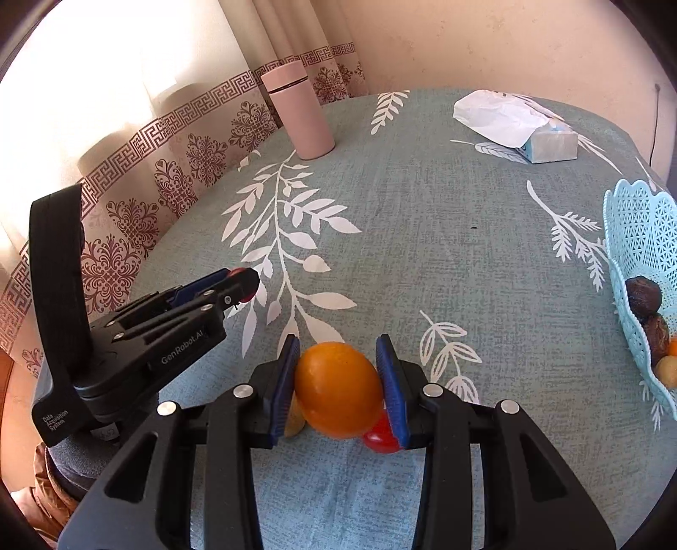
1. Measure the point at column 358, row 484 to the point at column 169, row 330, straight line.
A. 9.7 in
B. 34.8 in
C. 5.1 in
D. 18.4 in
C. 5.1 in
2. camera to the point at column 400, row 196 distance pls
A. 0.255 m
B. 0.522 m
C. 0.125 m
A. 0.255 m
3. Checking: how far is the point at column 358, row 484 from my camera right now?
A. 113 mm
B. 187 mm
A. 113 mm
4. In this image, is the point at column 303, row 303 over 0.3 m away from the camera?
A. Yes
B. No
B. No
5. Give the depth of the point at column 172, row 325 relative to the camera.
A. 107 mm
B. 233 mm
A. 107 mm
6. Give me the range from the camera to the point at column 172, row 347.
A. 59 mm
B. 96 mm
B. 96 mm
